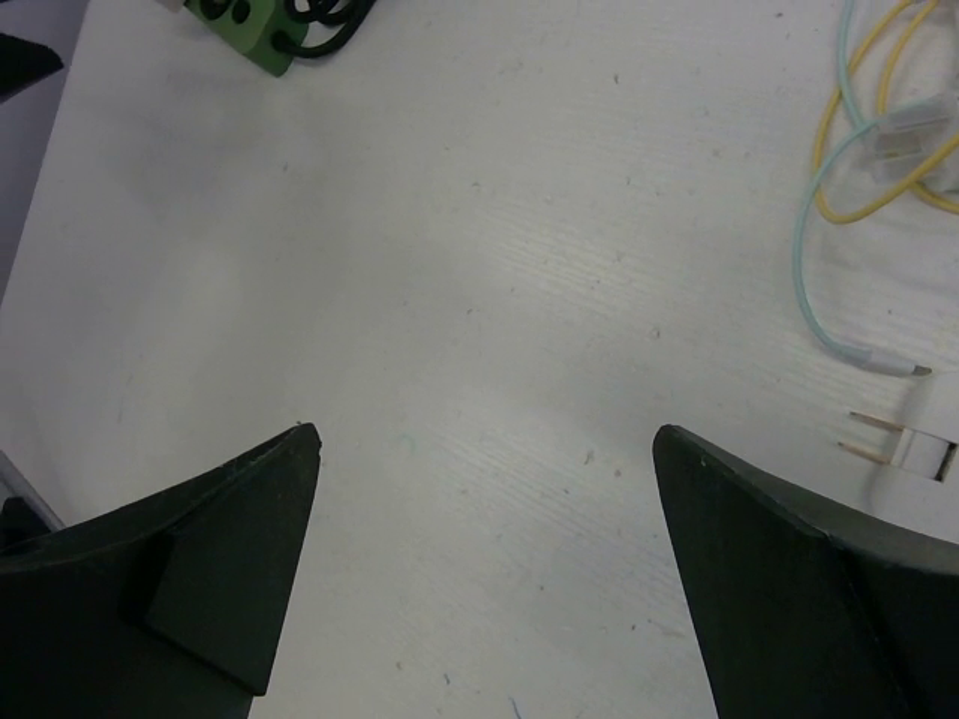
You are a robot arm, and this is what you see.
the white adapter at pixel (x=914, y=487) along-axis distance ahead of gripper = 2 cm
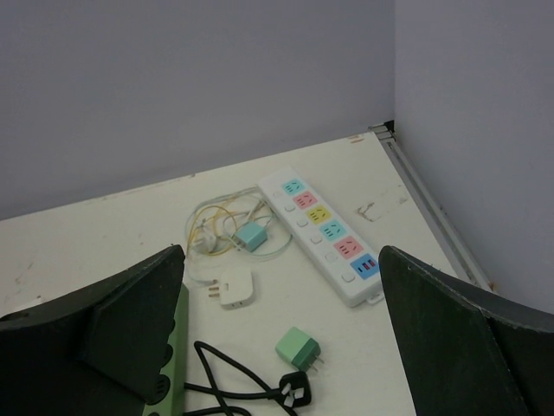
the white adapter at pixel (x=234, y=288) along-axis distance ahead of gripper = 17 cm
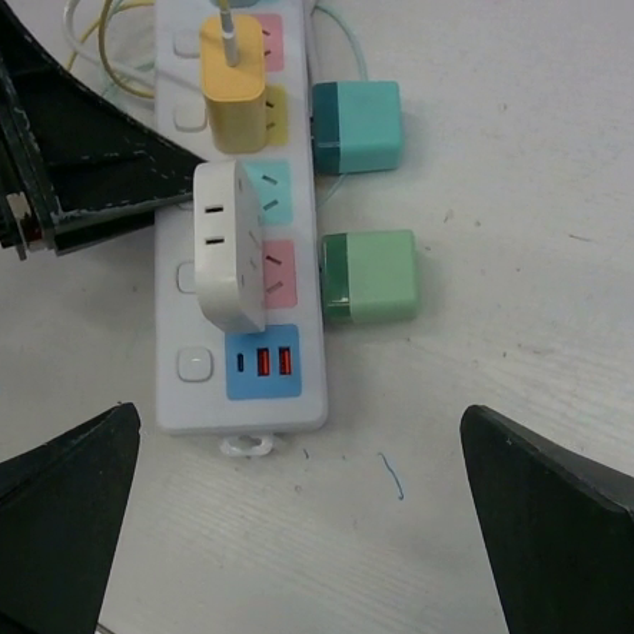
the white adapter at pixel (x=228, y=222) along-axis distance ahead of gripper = 9 cm
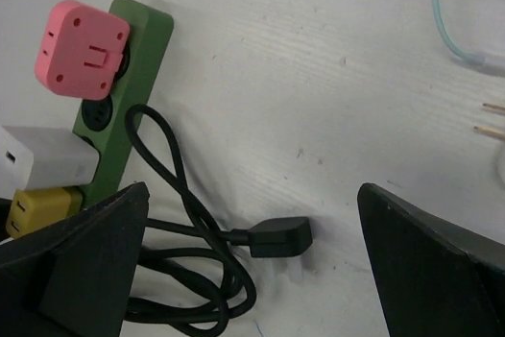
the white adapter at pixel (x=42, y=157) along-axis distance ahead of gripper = 8 cm
